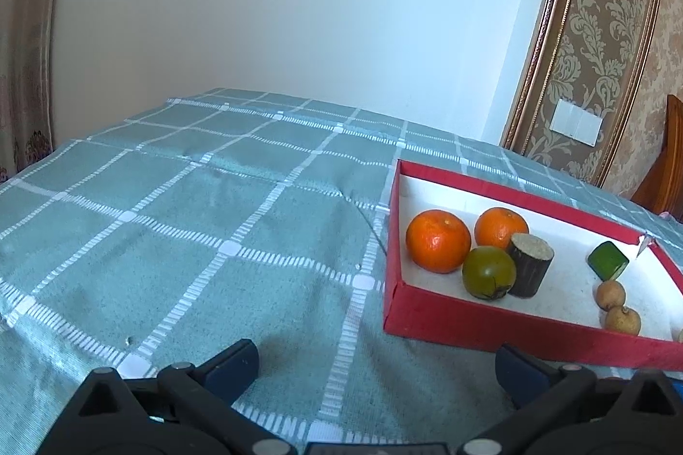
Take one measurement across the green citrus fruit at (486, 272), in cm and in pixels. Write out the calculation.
Physical size ≈ 3.4 cm
Edges: (462, 272), (516, 272)
Size in pixels = 516 - 462 = 54 px
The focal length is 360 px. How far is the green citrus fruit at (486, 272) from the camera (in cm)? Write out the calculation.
Distance from the camera = focal length · physical size / size in pixels = 360 · 3.4 / 54 = 22.7 cm
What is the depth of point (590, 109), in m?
0.803
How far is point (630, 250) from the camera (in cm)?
35.4
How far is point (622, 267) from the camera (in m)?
0.281
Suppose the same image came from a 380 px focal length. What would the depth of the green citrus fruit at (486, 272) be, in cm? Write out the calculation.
Distance from the camera = focal length · physical size / size in pixels = 380 · 3.4 / 54 = 23.9 cm
